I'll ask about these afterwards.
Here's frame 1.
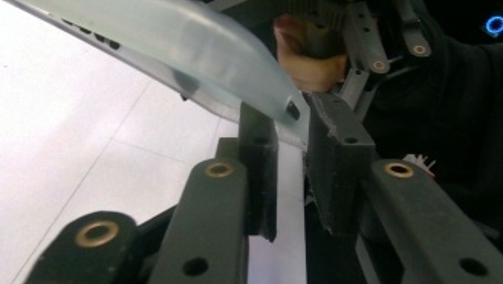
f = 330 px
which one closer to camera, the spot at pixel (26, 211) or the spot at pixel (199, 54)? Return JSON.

{"answer": "spot at pixel (199, 54)"}

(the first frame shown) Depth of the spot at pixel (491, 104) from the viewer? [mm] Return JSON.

{"answer_mm": 319}

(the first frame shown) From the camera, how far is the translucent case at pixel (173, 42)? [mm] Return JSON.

{"answer_mm": 87}

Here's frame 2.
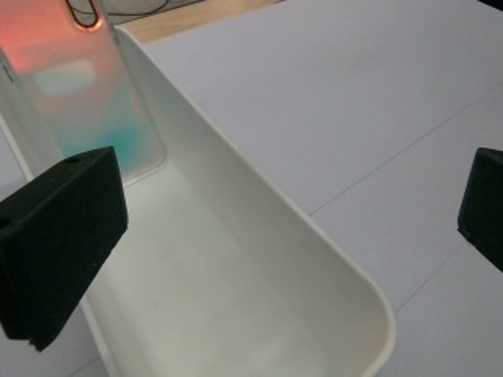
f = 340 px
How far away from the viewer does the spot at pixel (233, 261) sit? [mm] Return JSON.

{"answer_mm": 241}

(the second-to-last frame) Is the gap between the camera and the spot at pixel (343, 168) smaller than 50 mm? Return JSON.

{"answer": false}

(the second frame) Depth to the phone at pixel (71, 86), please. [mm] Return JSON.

{"answer_mm": 252}

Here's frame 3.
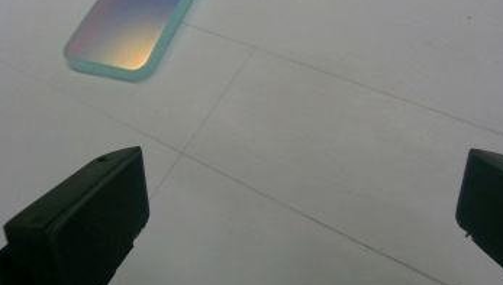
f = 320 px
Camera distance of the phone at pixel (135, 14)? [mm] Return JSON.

{"answer_mm": 251}

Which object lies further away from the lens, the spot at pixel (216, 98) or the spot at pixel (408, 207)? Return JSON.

{"answer": "spot at pixel (216, 98)"}

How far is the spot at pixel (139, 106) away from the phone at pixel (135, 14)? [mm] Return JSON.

{"answer_mm": 81}

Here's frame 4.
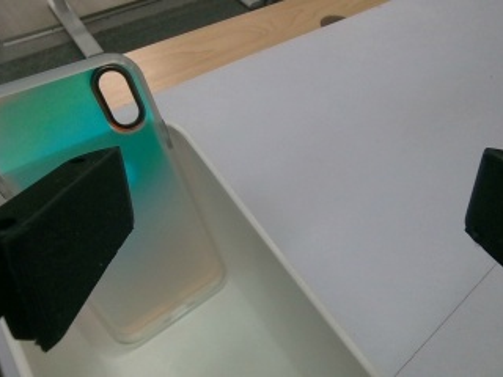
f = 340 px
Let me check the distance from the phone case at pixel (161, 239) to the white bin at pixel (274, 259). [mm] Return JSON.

{"answer_mm": 84}

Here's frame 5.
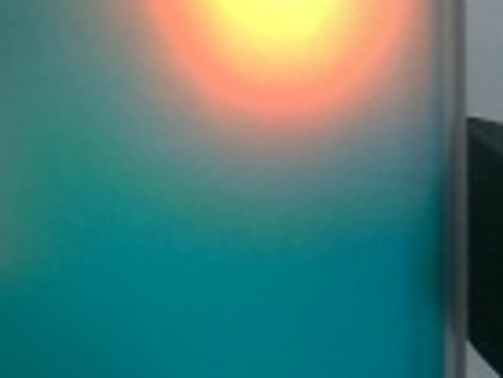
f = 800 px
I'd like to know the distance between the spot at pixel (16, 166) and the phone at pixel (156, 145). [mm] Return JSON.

{"answer_mm": 14}

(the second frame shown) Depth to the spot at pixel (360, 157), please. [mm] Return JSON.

{"answer_mm": 309}

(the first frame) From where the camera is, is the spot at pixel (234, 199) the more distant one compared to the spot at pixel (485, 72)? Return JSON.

{"answer": false}

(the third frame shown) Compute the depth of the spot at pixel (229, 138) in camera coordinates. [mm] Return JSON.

{"answer_mm": 201}

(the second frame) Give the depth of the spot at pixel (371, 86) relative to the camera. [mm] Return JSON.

{"answer_mm": 377}

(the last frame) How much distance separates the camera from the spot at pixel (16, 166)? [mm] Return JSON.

{"answer_mm": 78}

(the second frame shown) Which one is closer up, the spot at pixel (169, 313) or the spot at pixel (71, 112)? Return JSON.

{"answer": "spot at pixel (169, 313)"}

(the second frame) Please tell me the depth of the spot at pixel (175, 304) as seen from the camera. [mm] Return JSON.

{"answer_mm": 223}

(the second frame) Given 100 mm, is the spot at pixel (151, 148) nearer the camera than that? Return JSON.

{"answer": false}

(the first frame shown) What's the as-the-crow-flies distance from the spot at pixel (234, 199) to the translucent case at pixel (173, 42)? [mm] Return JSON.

{"answer_mm": 45}

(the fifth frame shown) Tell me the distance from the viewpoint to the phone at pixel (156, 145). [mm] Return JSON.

{"answer_mm": 82}

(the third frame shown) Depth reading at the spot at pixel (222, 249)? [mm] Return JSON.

{"answer_mm": 173}

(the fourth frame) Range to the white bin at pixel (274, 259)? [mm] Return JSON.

{"answer_mm": 144}

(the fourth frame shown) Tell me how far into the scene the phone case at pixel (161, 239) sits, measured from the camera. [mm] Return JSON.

{"answer_mm": 202}

